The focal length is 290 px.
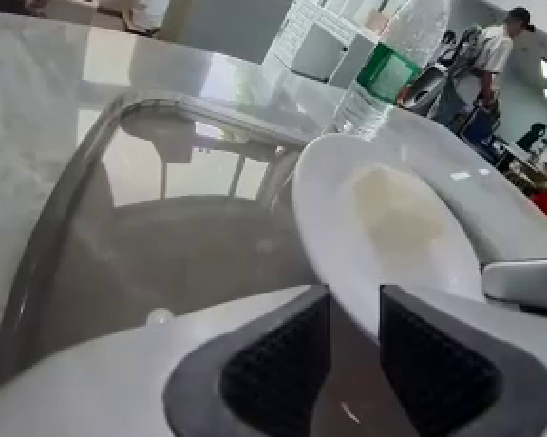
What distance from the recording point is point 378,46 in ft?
0.865

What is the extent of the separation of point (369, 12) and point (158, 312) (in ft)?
10.877

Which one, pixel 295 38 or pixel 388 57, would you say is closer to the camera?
pixel 388 57

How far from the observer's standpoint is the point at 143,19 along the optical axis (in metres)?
1.627

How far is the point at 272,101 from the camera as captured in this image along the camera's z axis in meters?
0.306

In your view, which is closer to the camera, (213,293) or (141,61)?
(213,293)

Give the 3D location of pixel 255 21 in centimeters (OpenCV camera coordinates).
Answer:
(-16.0, -110.0, 141.5)

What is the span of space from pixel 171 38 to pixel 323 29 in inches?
69.60

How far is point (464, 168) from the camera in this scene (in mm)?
484

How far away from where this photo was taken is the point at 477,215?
0.336m

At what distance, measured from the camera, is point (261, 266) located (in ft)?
0.532

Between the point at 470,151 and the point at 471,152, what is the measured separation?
0.79 inches

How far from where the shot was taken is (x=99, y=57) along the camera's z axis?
223mm

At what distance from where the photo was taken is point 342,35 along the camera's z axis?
7.616ft

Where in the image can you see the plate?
(392,213)

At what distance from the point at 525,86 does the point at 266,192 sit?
7212mm

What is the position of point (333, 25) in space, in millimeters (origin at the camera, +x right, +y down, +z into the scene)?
(513, -1893, 2361)

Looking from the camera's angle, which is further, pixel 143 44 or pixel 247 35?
pixel 247 35
